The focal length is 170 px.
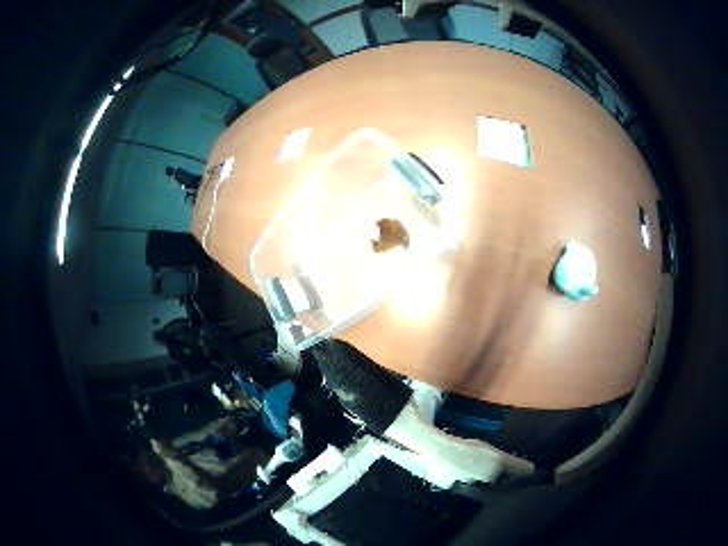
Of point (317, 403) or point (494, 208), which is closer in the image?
point (494, 208)

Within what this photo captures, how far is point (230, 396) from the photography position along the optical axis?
656 millimetres

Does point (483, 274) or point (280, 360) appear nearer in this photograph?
point (483, 274)

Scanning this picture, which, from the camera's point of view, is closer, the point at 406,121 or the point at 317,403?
the point at 406,121

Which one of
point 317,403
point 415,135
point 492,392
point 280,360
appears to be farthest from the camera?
point 280,360

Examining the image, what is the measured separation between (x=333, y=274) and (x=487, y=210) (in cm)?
44.8

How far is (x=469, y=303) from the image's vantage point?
358mm

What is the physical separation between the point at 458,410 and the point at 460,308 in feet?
1.129

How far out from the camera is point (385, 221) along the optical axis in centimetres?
36.7

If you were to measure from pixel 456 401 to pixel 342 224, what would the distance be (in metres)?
0.638

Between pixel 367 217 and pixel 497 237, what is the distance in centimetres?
33.3

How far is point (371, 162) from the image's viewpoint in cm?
36.1

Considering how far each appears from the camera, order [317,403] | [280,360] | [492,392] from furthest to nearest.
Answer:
[280,360]
[317,403]
[492,392]

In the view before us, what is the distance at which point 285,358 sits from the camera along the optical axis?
115.4cm

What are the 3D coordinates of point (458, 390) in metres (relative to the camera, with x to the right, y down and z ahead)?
(0.260, 0.328, 0.357)

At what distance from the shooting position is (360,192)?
442 millimetres

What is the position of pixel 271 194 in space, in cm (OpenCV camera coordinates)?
(-39.8, -32.7, 67.1)

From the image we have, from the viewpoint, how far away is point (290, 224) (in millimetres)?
417

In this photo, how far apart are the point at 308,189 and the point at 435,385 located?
1.942 feet

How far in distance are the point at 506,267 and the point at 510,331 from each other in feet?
0.508

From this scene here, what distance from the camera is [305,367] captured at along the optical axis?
1123mm

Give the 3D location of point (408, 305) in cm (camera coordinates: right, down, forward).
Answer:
(11.9, 9.7, 42.3)

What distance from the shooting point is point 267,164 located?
705mm
